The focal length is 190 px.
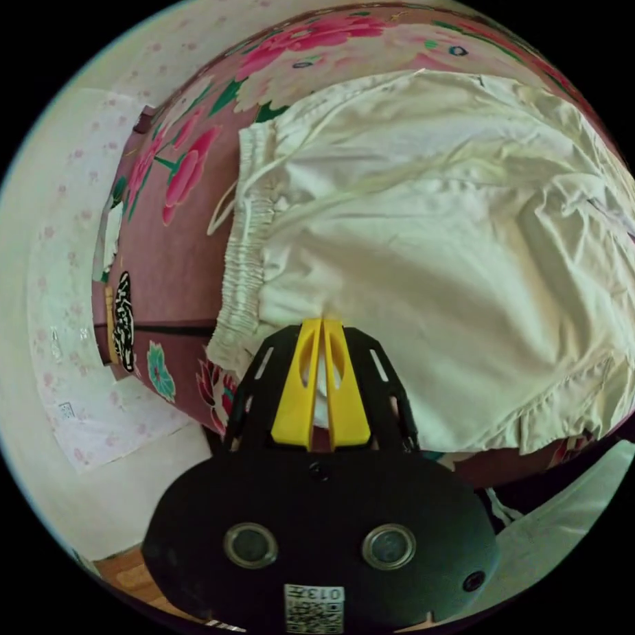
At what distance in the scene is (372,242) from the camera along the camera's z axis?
13.6 cm

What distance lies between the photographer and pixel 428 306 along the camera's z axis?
13.6cm

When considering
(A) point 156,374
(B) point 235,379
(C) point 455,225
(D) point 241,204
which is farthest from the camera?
(A) point 156,374

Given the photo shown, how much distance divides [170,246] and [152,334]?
229 millimetres

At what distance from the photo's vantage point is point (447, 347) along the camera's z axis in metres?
0.13

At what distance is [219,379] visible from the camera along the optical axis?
0.27 metres

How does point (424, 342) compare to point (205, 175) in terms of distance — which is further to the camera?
point (205, 175)

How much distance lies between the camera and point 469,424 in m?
0.12

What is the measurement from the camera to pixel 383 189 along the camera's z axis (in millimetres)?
134

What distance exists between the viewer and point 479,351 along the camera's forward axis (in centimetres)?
12.2

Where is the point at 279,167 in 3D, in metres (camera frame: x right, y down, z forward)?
(-0.038, -0.145, 0.153)

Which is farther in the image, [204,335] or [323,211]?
[204,335]

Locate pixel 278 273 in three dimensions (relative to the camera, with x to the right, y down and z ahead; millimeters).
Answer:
(-37, -41, 178)

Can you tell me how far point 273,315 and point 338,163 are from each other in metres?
0.15

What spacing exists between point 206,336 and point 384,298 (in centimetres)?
25.7

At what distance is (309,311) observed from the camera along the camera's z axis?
16.7 cm

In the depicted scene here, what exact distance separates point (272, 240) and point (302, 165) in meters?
0.08

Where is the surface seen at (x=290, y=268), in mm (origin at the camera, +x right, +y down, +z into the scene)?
(-25, -45, 173)

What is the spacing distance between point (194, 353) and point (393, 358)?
30.9 centimetres

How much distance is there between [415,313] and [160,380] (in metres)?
0.58

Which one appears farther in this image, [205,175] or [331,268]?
[205,175]

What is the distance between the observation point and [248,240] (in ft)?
0.61

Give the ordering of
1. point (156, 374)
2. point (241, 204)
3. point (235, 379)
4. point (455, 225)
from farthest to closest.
1. point (156, 374)
2. point (235, 379)
3. point (241, 204)
4. point (455, 225)
